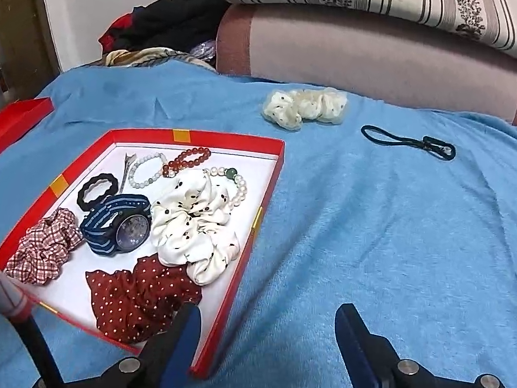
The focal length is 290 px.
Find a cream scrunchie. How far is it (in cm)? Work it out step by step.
Location: (188, 231)
Endpoints: (160, 196), (232, 259)
Apparent size = sqrt((232 - 160)**2 + (259 - 196)**2) = 96 px
Actual size ~ 7.7 cm
Depth = focal length * actual size / apparent size = 290 * 7.7 / 96 = 23.3 cm
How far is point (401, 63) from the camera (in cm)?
48.3
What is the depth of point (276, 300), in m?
0.224
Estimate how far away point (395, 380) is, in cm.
7.2
